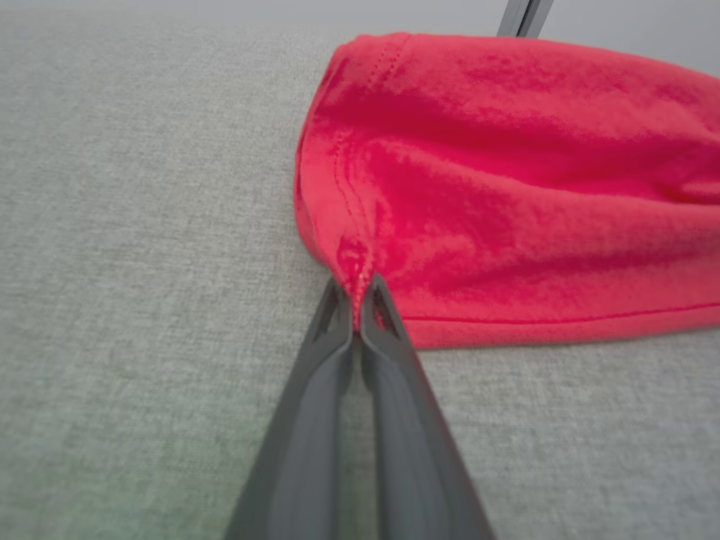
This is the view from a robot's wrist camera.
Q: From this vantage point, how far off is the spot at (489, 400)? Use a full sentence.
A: The spot at (489, 400) lies at roughly 9.4 centimetres from the camera.
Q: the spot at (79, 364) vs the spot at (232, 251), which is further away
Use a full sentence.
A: Between the spot at (79, 364) and the spot at (232, 251), the greater distance from the camera belongs to the spot at (232, 251).
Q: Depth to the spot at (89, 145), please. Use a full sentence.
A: The photo places the spot at (89, 145) at a depth of 14.3 centimetres.
